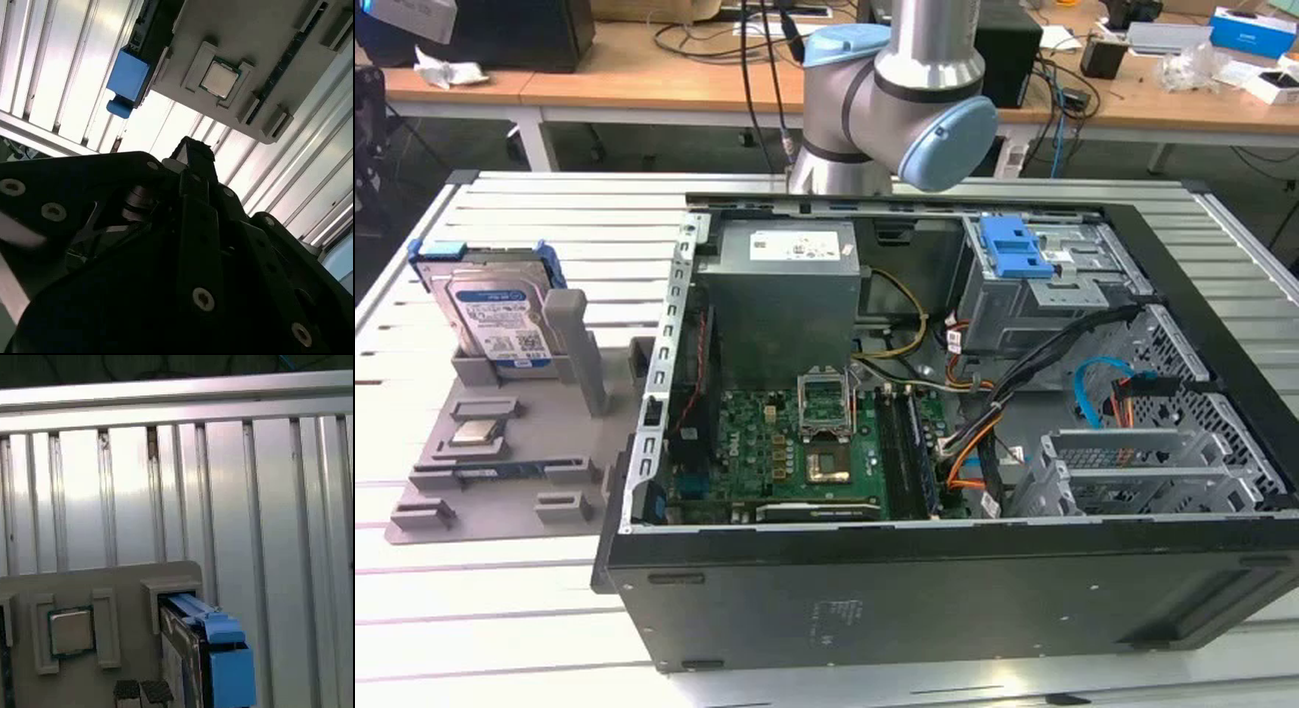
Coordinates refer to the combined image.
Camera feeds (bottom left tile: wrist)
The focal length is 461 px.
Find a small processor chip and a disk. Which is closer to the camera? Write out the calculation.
Small processor chip: pixel (72, 634), depth ≈ 35.2 cm
Disk: pixel (215, 662), depth ≈ 21.3 cm
Depths: 21.3 < 35.2
Answer: disk
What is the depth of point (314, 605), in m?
0.381
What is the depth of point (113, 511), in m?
0.377
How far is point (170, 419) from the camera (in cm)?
37.8
